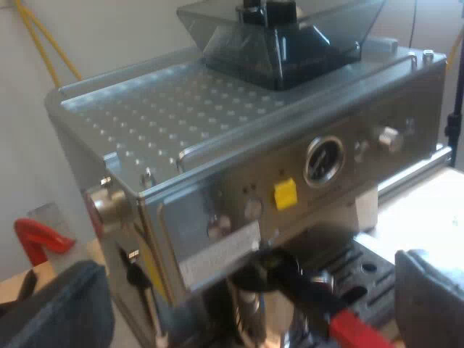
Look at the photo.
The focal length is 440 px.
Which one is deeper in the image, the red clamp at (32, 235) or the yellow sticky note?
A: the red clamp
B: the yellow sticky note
A: the red clamp
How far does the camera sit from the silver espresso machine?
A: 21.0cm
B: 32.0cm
B: 32.0cm
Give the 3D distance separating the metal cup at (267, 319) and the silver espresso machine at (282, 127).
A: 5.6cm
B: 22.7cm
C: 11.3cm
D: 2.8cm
B: 22.7cm
